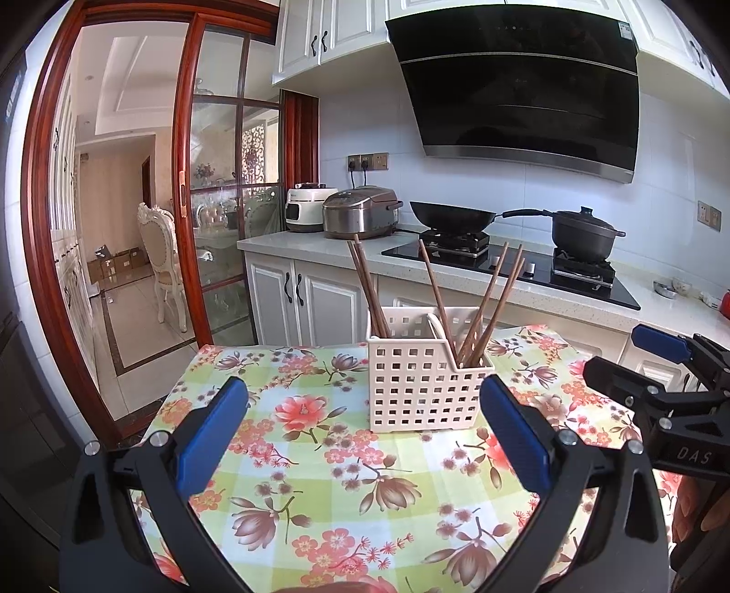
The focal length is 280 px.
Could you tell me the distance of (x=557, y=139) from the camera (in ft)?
2.24

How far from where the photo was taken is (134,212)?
11.292 ft

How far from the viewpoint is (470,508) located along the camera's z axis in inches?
8.53

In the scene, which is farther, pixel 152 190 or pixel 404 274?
pixel 152 190

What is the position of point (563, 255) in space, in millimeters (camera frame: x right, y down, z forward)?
(581, -129, 664)

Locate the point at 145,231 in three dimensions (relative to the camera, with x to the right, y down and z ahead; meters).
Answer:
(-1.748, -0.546, 1.707)

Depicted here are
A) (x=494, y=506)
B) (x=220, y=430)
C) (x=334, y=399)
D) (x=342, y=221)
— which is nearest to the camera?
(x=220, y=430)

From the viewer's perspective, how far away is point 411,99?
0.86 m

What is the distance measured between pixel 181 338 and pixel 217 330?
81.8 cm

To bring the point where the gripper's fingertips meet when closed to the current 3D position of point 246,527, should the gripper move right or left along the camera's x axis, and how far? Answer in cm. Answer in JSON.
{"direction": "left", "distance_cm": 11.6}

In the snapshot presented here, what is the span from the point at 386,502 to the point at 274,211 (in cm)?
154.0

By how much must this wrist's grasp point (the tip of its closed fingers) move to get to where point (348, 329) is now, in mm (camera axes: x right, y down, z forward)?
(-50, 63, 820)

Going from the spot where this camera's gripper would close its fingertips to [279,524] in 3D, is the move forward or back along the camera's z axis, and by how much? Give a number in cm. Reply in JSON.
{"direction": "forward", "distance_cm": 7.3}

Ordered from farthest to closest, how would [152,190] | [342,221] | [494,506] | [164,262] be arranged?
[152,190] > [164,262] > [342,221] > [494,506]

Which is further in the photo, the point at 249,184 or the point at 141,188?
the point at 141,188

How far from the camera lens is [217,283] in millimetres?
1309

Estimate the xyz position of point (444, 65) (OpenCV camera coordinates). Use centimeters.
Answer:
(27.9, -80.9, 68.8)

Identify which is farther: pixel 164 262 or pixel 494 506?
pixel 164 262

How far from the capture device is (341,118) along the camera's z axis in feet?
4.24

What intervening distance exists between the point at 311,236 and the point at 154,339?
67.56 inches

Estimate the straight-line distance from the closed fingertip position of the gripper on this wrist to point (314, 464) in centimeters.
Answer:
22.4

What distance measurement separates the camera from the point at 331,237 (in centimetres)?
113.3

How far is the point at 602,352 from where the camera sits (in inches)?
18.98

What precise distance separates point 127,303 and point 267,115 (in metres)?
2.79

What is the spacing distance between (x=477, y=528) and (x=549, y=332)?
1.649 ft

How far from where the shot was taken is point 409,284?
0.75 metres
